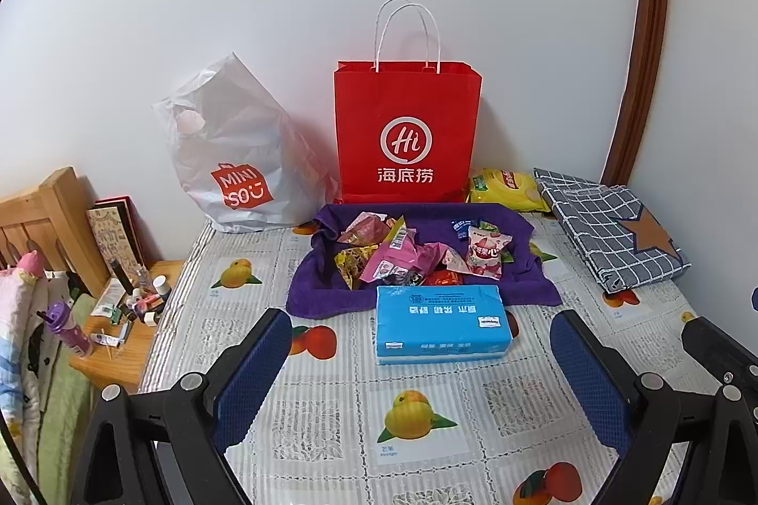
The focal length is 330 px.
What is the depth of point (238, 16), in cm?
44.2
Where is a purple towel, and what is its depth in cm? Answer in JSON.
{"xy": [326, 293], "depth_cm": 40.5}
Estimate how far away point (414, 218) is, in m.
0.590
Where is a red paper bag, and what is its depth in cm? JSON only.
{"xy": [409, 133], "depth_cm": 51.4}
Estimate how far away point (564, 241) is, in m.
0.578
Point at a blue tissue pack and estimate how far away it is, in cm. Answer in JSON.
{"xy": [441, 323], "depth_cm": 35.4}
